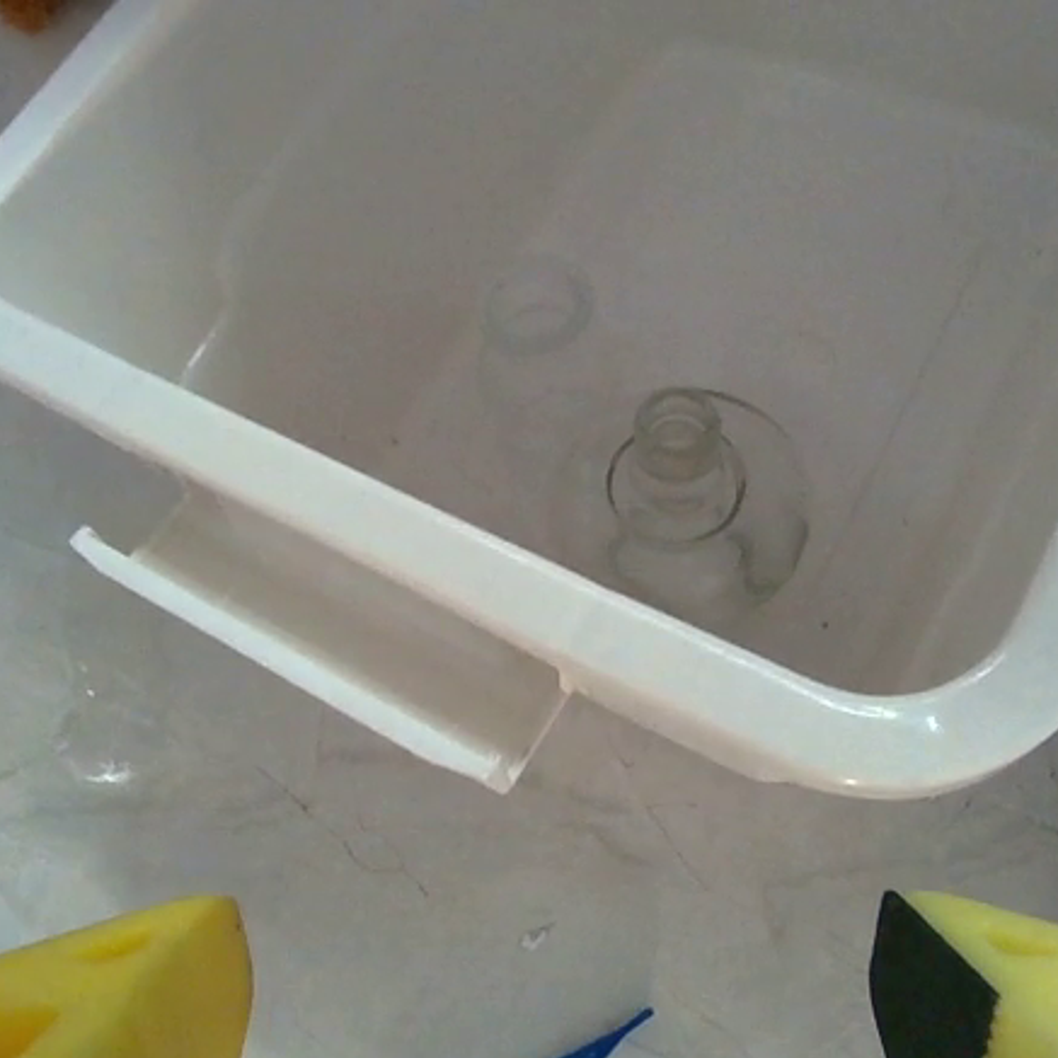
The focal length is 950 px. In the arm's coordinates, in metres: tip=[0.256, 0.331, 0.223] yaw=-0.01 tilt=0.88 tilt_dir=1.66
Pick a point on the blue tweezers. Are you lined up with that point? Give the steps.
Blue tweezers: at (596, 1051)
Where the gripper would land, going straight down: (648, 980)
Error right in the image ≈ -0.016 m
Error up in the image ≈ -0.019 m
Image right, in the arm's axes = (cos(yaw), sin(yaw)) = (cos(-0.01), sin(-0.01)) = (1.000, -0.010)
Image up, in the arm's axes = (-sin(yaw), cos(yaw)) = (0.010, 1.000)
Move = error right × image right + error up × image up = -0.016 × (1.000, -0.010) + (-0.019) × (0.010, 1.000) = (-0.016, -0.019) m
Goal = tip + move = (0.256, 0.331) + (-0.016, -0.019) = (0.240, 0.312) m
Distance to move = √((-0.016)² + (-0.019)²) = 0.025 m
Lined up (within 0.02 m)? 0.025 ≥ 0.02, so no
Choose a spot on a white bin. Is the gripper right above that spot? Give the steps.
White bin: at (962, 236)
Where the gripper would land, going straight down: (648, 980)
Error right in the image ≈ 0.131 m
Error up in the image ≈ 0.255 m
Image right, in the arm's axes = (cos(yaw), sin(yaw)) = (cos(-0.01), sin(-0.01)) = (1.000, -0.010)
Image up, in the arm's axes = (-sin(yaw), cos(yaw)) = (0.010, 1.000)
Move = error right × image right + error up × image up = 0.131 × (1.000, -0.010) + 0.255 × (0.010, 1.000) = (0.134, 0.254) m
Goal = tip + move = (0.256, 0.331) + (0.134, 0.254) = (0.390, 0.585) m
Distance to move = √(0.134² + 0.254²) = 0.287 m
Lined up (within 0.02 m)? 0.287 ≥ 0.02, so no
